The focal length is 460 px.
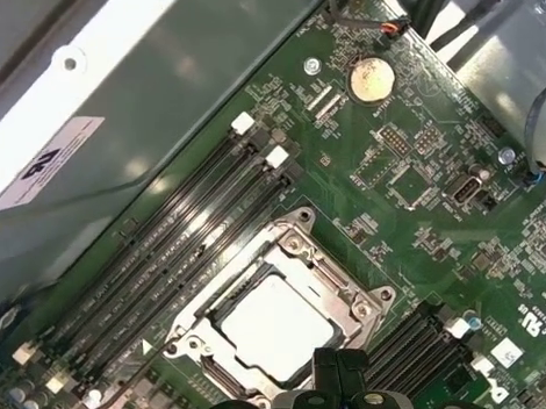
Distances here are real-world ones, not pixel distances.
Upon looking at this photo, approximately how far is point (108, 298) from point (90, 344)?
0.086ft

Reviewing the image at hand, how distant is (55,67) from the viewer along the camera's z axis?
0.225 feet

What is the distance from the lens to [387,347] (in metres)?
0.227

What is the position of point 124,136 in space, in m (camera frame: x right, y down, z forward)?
(-0.045, -0.021, 0.143)

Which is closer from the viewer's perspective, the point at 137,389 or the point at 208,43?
the point at 208,43

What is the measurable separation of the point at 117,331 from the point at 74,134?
6.00 inches

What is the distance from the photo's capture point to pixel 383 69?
0.204 metres

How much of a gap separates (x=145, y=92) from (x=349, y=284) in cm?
13.7

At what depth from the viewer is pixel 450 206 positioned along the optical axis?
0.716 ft

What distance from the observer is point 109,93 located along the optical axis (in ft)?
0.354

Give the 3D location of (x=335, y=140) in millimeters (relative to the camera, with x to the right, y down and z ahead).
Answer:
(30, -31, 217)

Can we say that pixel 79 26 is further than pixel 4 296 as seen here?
No

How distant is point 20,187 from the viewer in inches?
4.37

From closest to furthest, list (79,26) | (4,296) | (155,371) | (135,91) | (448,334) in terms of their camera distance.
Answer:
(79,26), (135,91), (4,296), (448,334), (155,371)

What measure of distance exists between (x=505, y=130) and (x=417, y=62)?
53mm

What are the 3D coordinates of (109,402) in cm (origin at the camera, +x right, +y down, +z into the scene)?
(-8.3, 10.2, 24.5)

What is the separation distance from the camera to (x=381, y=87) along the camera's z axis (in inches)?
8.10

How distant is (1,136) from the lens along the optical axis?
0.232 feet

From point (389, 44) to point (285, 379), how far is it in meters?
0.169

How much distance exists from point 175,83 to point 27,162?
0.076 m

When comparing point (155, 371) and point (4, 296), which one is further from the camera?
point (155, 371)

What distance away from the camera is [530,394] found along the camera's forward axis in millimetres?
229

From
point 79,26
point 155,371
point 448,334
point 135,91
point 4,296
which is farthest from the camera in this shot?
point 155,371
